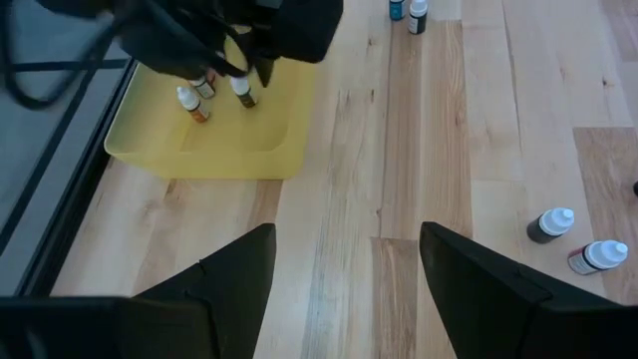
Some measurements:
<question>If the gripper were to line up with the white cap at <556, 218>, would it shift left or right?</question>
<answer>Right.</answer>
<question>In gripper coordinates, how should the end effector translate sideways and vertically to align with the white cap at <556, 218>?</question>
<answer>Right by 154 mm and down by 44 mm.</answer>
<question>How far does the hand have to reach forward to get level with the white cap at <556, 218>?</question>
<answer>Roughly 105 mm.</answer>
